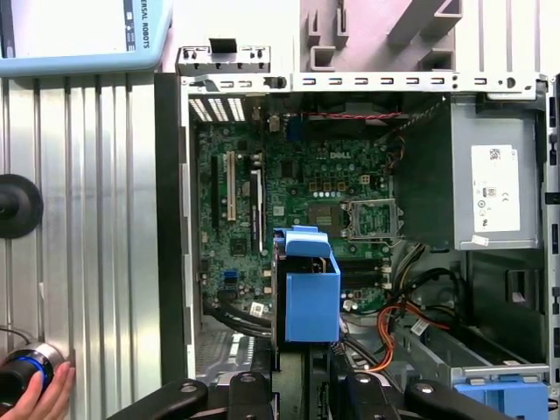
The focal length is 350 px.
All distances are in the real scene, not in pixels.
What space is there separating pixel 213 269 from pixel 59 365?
0.237 m

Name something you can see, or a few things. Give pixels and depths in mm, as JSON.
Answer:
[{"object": "disk", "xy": [311, 293], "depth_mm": 127}, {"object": "motherboard", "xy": [297, 201], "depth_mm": 444}]

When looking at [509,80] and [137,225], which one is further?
[137,225]

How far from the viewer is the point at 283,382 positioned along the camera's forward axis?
134 millimetres

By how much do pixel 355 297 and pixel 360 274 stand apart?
0.100 ft

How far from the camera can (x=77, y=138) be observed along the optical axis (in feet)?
1.478

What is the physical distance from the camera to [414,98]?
1.016ft

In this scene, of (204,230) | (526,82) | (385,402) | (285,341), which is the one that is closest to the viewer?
(385,402)

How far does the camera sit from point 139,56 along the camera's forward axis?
422mm

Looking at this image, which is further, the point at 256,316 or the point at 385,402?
the point at 256,316

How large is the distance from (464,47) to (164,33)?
0.399 meters

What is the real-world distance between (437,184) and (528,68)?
11.30 inches

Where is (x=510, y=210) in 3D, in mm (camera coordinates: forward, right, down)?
(310, 209, -3)

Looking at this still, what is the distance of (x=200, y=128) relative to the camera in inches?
17.25

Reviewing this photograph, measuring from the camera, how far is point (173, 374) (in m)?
0.284

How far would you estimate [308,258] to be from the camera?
133 millimetres

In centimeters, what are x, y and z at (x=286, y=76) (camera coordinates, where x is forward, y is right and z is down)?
(28.8, 0.5, -11.5)

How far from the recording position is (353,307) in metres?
0.438
